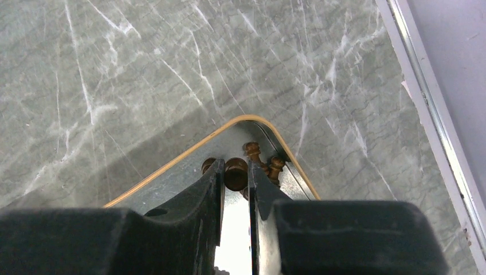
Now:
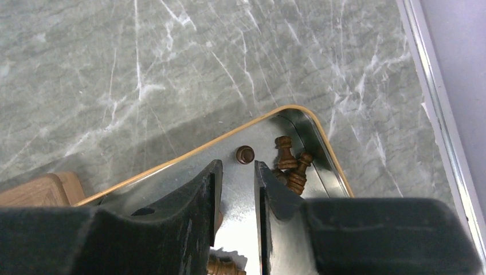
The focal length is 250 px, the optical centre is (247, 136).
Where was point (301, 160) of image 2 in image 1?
[272, 167]
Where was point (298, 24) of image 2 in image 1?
[253, 13]
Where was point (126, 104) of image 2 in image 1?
[79, 130]
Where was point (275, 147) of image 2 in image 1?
[245, 154]
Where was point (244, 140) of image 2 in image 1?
[211, 150]
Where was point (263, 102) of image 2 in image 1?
[225, 107]
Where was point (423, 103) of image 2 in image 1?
[403, 82]
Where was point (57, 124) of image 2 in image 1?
[9, 162]
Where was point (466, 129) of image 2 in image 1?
[455, 101]
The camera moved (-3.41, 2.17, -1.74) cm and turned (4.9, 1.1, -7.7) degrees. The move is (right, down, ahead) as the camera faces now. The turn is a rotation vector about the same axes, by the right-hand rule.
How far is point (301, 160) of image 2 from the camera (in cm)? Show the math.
Match in image 1: (272, 167)
Lens distortion: small
Without the rotation = (272, 167) rotated by (-4.9, -1.1, 7.7) degrees = (262, 192)
Disparity in x = 262 − 301 = -39 px
Pixels from centre = 262 − 247 = 15 px
Depth = (focal length × move right − pixels from centre × move ahead) ÷ disparity = (250 × (-3.41) − 15 × (-1.74)) ÷ (-39) = (-852.5 − (-26.1)) ÷ (-39) = -826.4 ÷ (-39) = 21.2 cm
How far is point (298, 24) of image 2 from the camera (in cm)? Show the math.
Match in image 1: (253, 13)
Lens distortion: small
Without the rotation = (253, 13) rotated by (-4.9, -1.1, 7.7) degrees = (262, 40)
Disparity in x = 262 − 298 = -36 px
Pixels from centre = 262 − 247 = 15 px
Depth = (focal length × move right − pixels from centre × move ahead) ÷ disparity = (250 × (-3.41) − 15 × (-1.74)) ÷ (-36) = (-852.5 − (-26.1)) ÷ (-36) = -826.4 ÷ (-36) = 23.0 cm
